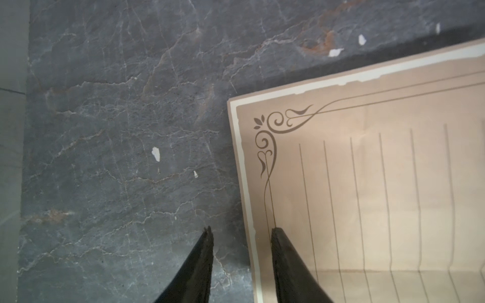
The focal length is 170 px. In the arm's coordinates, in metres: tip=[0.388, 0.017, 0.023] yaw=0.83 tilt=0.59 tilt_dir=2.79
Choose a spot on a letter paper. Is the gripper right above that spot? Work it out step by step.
Letter paper: at (367, 183)
Going straight down, the gripper lands at: (243, 238)
Error right in the image ≈ 0.064 m
Error up in the image ≈ 0.030 m
Image right, in the arm's axes = (cos(yaw), sin(yaw)) = (cos(0.83), sin(0.83)) = (0.675, 0.738)
Image up, in the arm's axes = (-sin(yaw), cos(yaw)) = (-0.738, 0.675)
Move = error right · image right + error up · image up = 0.064 · (0.675, 0.738) + 0.030 · (-0.738, 0.675) = (0.021, 0.067) m
Goal = tip + move = (0.388, 0.017) + (0.021, 0.067) = (0.409, 0.084) m
Length of the move = √(0.021² + 0.067²) = 0.070 m
Lined up (within 0.02 m)? 0.070 ≥ 0.02, so no
